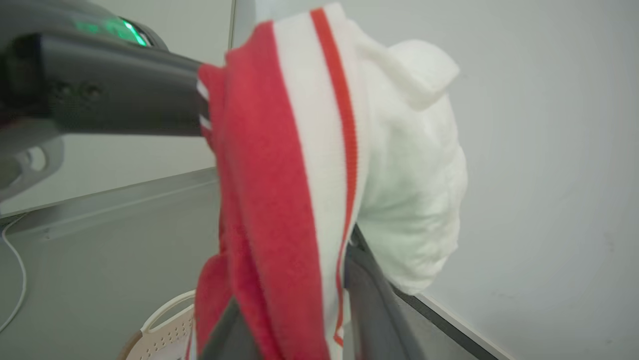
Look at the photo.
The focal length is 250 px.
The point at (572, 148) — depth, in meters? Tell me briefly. From the lens, the point at (572, 148) is about 0.415 meters away.
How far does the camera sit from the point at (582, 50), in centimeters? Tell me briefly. The z-distance from the camera to the point at (582, 50) is 37.1 centimeters.
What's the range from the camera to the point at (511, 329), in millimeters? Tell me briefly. Along the camera's viewing axis, the point at (511, 329) is 571 millimeters out.
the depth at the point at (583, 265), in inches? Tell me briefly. The camera is separated from the point at (583, 265) by 17.6 inches.
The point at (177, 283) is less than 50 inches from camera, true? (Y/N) Y
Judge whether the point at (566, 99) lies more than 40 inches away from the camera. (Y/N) N
